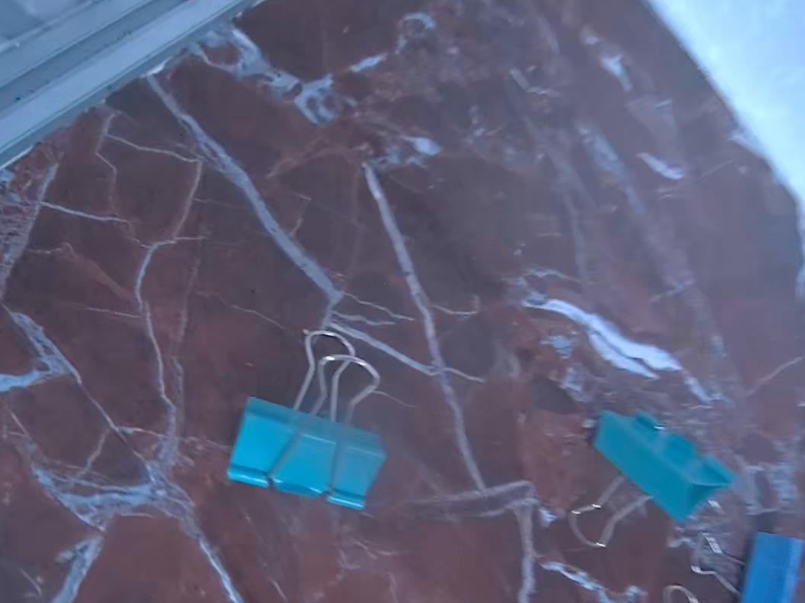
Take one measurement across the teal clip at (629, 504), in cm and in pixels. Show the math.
True span ≈ 5.9 cm
Edge pixels: (602, 546), (676, 433)
Span in pixels = √((676 − 602)² + (546 − 433)²) = 135 px
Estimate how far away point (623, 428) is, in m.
0.232
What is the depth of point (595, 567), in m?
0.236
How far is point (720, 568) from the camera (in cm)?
26.3
